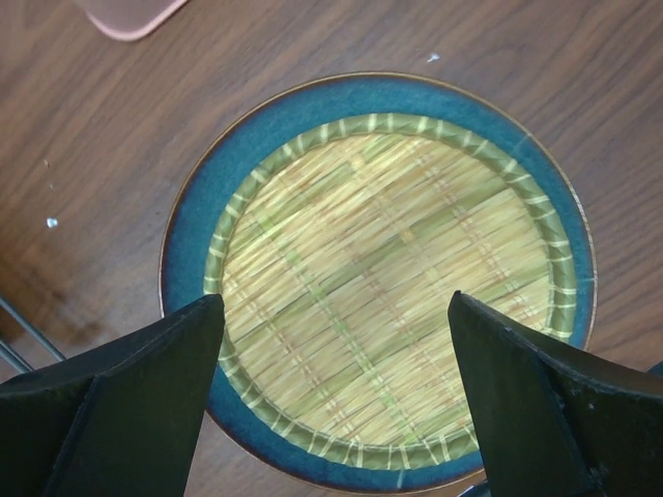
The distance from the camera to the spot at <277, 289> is 20.9 cm.
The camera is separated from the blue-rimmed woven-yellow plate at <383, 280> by 20.7 cm.
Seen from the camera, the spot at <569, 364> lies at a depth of 8.2 cm.
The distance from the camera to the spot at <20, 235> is 24.0 cm.
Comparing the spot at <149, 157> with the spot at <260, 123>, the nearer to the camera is the spot at <260, 123>.
